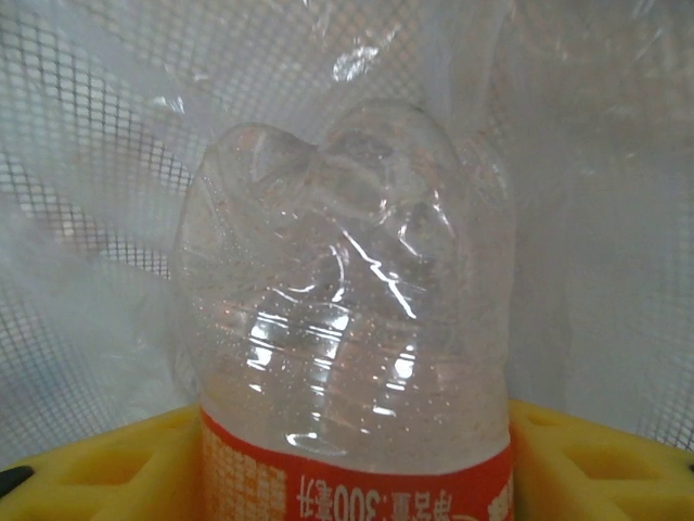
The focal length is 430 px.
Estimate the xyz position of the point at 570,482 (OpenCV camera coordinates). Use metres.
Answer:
(0.031, 0.030, 0.059)

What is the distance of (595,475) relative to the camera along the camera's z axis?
69mm

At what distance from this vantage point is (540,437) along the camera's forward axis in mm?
71

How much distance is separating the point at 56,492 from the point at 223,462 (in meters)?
0.022

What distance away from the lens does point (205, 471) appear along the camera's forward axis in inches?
2.90

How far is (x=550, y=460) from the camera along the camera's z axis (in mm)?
64

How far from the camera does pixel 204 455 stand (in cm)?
7.5

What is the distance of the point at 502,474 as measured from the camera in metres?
0.071

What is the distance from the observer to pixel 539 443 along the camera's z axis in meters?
0.069

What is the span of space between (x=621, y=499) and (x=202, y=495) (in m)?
0.066

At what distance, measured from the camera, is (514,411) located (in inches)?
3.16

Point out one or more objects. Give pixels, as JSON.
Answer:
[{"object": "clear plastic bottle", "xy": [347, 327]}]

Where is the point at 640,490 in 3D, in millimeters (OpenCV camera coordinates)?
(40, 30, 57)
